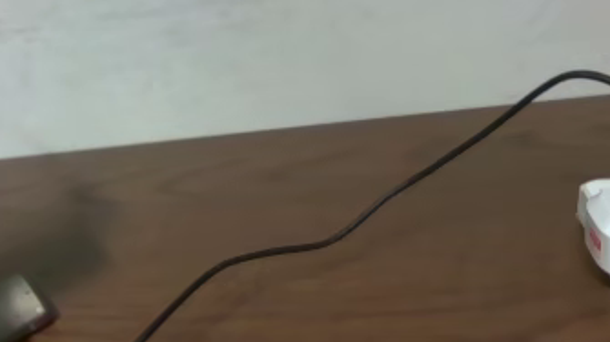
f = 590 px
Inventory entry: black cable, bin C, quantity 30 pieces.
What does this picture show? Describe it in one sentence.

A thin black cable curves diagonally over a brown wood-grain surface against a whitish wall, with a white object partly visible at the right edge and a dark object at the lower left.

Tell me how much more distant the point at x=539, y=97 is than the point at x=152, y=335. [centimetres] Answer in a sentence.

Seen from the camera, the point at x=539, y=97 lies further off than the point at x=152, y=335 by about 21.8 cm.

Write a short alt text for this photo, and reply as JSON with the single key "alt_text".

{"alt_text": "A black cable running across a brown wood-grain surface beside a pale wall"}

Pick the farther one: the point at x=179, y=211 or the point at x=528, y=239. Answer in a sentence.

Of the point at x=179, y=211 and the point at x=528, y=239, the camera is farther from the point at x=179, y=211.

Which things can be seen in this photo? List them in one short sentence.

In view are a black cable, a brown wood-grain surface, a pale wall, part of a white object with a red mark, and part of a dark, shiny object.

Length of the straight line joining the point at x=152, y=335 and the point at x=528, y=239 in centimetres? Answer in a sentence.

A string stretched from the point at x=152, y=335 to the point at x=528, y=239 would measure 25.9 cm.

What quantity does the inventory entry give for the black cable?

30 pieces

